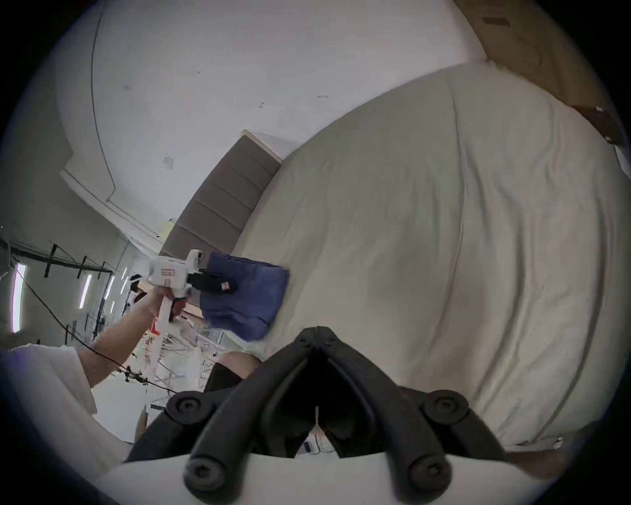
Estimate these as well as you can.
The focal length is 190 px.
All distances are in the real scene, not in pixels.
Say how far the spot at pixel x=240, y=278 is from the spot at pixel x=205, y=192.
747 millimetres
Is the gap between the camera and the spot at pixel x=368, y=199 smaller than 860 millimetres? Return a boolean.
true
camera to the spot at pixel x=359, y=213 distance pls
386 millimetres
